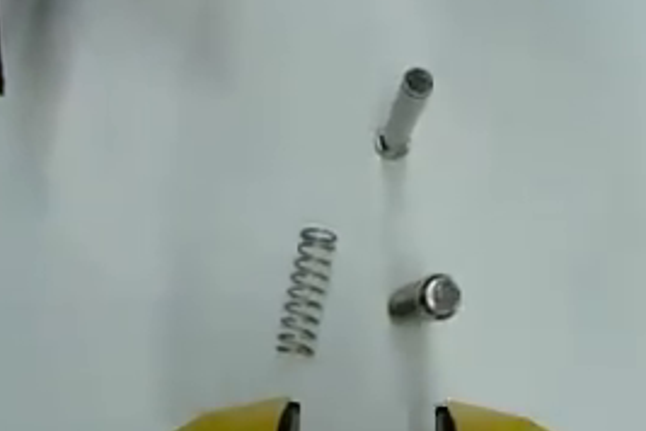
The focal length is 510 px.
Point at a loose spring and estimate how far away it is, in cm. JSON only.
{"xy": [308, 289], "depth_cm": 21.3}
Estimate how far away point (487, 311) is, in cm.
21.8
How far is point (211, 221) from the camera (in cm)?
21.7
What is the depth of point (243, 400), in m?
0.195
